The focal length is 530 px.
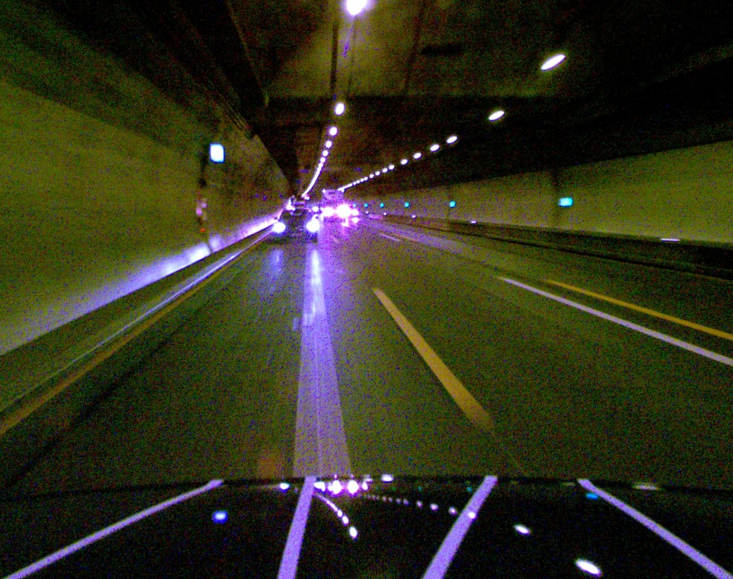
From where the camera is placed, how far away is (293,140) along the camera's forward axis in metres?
26.4

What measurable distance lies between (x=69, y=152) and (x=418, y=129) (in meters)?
21.2

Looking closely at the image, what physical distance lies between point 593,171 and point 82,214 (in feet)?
69.8

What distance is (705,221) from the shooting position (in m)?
17.5

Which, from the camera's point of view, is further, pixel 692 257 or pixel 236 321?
pixel 692 257

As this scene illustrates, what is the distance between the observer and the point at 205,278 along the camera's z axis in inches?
474

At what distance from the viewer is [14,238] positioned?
5.97 meters

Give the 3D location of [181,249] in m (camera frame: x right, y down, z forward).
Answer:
(-4.85, -1.02, 13.43)

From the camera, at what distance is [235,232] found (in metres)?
23.1

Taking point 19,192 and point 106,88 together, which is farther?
point 106,88

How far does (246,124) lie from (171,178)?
7130 mm

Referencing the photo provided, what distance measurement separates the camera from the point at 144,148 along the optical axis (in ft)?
33.8

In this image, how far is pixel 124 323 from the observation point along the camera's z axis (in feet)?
24.6

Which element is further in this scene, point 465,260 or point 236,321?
point 465,260

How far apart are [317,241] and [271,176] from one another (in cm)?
1894

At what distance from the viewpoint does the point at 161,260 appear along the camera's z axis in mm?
11559

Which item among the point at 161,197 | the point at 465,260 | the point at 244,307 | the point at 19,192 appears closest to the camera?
the point at 19,192

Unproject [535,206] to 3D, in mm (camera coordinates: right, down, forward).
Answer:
(8996, -4554, 29538)

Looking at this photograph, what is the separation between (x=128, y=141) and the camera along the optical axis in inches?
368

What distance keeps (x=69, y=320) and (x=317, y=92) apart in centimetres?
1283

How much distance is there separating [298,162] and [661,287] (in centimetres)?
3417

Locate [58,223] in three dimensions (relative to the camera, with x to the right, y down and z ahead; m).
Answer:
(-4.39, -0.92, 7.12)

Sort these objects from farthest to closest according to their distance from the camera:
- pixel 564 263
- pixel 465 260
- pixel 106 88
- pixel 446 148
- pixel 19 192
1. pixel 446 148
2. pixel 465 260
3. pixel 564 263
4. pixel 106 88
5. pixel 19 192
